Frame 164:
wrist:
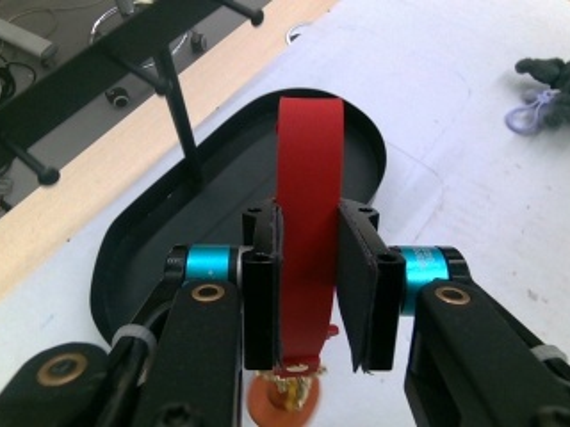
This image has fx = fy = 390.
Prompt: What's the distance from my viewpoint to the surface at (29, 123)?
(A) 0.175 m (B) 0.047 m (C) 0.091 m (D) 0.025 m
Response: A

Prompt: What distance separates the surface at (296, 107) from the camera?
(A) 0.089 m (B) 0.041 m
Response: A

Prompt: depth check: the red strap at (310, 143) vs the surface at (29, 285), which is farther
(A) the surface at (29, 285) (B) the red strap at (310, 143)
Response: A

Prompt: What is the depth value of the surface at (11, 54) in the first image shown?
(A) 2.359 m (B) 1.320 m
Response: B

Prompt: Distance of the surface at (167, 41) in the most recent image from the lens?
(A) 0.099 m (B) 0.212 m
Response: B

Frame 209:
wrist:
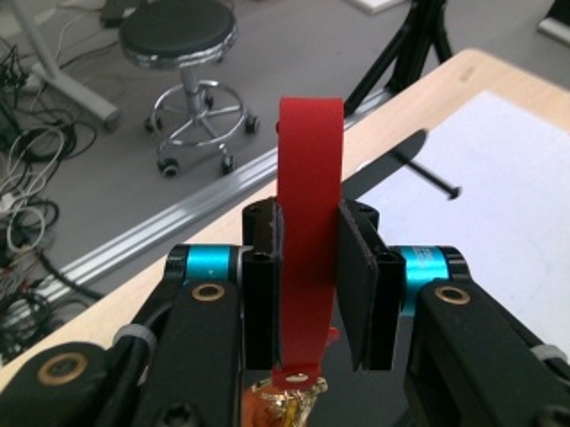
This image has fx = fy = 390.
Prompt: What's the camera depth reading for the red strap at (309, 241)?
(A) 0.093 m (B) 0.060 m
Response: A

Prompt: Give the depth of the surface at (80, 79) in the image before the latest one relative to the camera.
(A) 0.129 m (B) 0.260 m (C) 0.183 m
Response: C

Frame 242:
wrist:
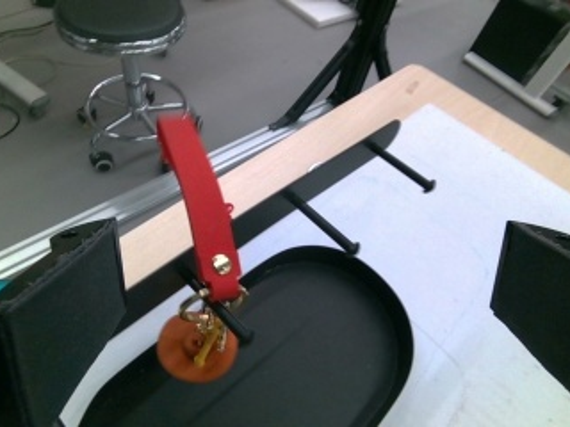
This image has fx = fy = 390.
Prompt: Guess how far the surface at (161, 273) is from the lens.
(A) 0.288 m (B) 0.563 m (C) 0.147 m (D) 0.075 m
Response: C

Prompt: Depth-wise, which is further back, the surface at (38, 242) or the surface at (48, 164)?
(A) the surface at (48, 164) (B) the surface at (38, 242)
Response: A

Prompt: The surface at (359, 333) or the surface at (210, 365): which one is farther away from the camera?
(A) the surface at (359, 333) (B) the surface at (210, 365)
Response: A

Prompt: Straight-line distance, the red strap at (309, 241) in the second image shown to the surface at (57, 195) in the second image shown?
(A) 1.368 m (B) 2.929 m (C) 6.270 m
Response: A

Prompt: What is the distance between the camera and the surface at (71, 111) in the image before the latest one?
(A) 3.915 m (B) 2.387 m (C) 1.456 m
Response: C

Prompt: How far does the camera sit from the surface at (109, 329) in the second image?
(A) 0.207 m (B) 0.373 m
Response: B

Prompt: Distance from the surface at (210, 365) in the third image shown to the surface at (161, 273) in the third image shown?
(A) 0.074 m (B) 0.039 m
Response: A

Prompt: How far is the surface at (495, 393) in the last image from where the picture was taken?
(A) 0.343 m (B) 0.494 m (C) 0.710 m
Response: A

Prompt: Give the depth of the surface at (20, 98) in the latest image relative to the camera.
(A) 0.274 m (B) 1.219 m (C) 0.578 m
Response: B

